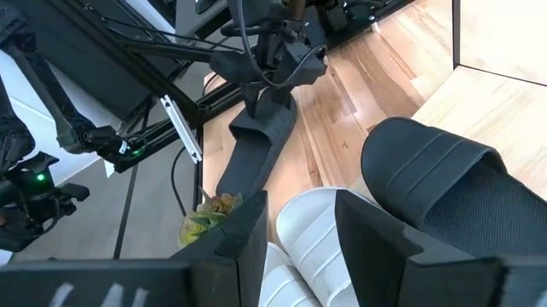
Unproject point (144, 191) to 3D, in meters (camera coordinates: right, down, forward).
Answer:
(-1.056, 0.290, 2.166)

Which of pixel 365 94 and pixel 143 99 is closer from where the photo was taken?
pixel 365 94

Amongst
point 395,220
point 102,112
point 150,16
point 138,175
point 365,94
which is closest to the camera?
point 395,220

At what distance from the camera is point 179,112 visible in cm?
58.7

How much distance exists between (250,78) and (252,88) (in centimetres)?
2.9

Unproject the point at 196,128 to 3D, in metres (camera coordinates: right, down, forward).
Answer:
(-0.192, -0.061, 0.645)

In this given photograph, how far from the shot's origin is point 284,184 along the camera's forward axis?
0.438 m

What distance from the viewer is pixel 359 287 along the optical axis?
83mm

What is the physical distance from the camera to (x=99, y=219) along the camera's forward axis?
2296 millimetres

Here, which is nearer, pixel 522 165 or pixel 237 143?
pixel 522 165

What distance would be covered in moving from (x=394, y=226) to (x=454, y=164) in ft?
0.620

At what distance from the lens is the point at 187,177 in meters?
0.574

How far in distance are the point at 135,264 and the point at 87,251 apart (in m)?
2.674

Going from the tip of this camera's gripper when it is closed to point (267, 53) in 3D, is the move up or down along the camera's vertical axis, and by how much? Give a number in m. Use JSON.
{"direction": "up", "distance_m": 0.158}

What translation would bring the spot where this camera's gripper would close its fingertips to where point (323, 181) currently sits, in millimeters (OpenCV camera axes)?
(55, 20, 296)

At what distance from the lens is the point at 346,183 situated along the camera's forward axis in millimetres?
384

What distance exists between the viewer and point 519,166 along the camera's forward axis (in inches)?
9.91

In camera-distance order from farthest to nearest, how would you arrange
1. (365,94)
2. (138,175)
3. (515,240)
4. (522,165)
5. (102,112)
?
(102,112)
(138,175)
(365,94)
(522,165)
(515,240)

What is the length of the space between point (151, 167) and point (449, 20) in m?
2.294

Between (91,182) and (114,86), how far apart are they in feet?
3.218

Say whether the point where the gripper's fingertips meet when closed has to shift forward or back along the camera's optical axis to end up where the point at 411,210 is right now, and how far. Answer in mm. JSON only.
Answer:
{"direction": "forward", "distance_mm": 124}

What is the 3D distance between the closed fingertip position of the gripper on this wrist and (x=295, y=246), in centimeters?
19.0

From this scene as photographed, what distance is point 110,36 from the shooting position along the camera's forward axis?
0.465m

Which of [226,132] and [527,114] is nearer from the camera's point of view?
[527,114]

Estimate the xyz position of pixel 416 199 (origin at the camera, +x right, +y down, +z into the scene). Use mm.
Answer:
(116, 38, 231)

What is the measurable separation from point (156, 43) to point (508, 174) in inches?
21.25

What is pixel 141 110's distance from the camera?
277.4cm
